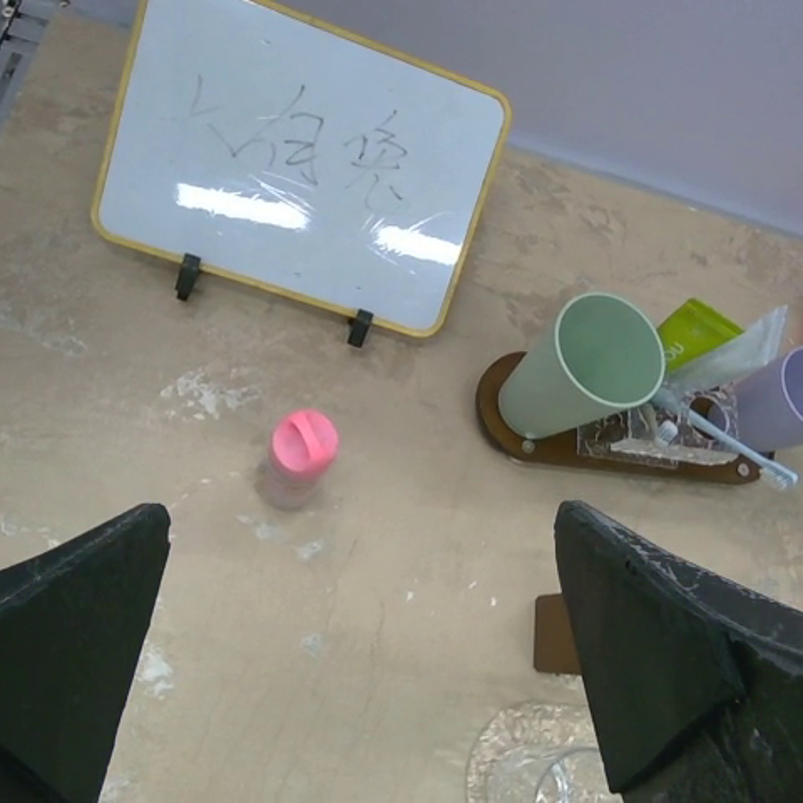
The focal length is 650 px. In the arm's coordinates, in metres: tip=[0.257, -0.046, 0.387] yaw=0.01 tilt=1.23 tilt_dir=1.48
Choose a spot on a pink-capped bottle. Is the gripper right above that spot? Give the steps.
Pink-capped bottle: pixel (301, 457)
Where the gripper would land: (251, 622)
Error right in the image ≈ 0.015 m
Error up in the image ≈ 0.089 m
Image right, in the arm's axes = (cos(yaw), sin(yaw)) = (cos(0.01), sin(0.01)) = (1.000, 0.010)
Image up, in the arm's axes = (-sin(yaw), cos(yaw)) = (-0.010, 1.000)
Move = error right × image right + error up × image up = 0.015 × (1.000, 0.010) + 0.089 × (-0.010, 1.000) = (0.014, 0.089) m
Goal = tip + move = (0.257, -0.046) + (0.014, 0.089) = (0.271, 0.043) m
Distance to move = √(0.014² + 0.089²) = 0.090 m
Lined up (within 0.02 m)? 0.090 ≥ 0.02, so no
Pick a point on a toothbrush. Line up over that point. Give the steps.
Toothbrush: pixel (726, 445)
Where the gripper would land: (251, 622)
Error right in the image ≈ 0.348 m
Error up in the image ≈ 0.128 m
Image right, in the arm's axes = (cos(yaw), sin(yaw)) = (cos(0.01), sin(0.01)) = (1.000, 0.010)
Image up, in the arm's axes = (-sin(yaw), cos(yaw)) = (-0.010, 1.000)
Move = error right × image right + error up × image up = 0.348 × (1.000, 0.010) + 0.128 × (-0.010, 1.000) = (0.347, 0.131) m
Goal = tip + move = (0.257, -0.046) + (0.347, 0.131) = (0.604, 0.085) m
Distance to move = √(0.347² + 0.131²) = 0.371 m
Lined up to begin with (within 0.02 m)? 0.371 ≥ 0.02, so no
